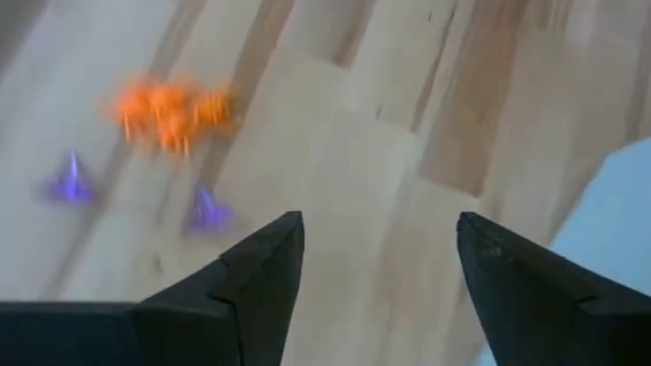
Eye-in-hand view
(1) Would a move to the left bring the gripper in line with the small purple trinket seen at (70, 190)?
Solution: Yep
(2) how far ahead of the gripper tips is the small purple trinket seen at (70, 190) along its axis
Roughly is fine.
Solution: 6 centimeters
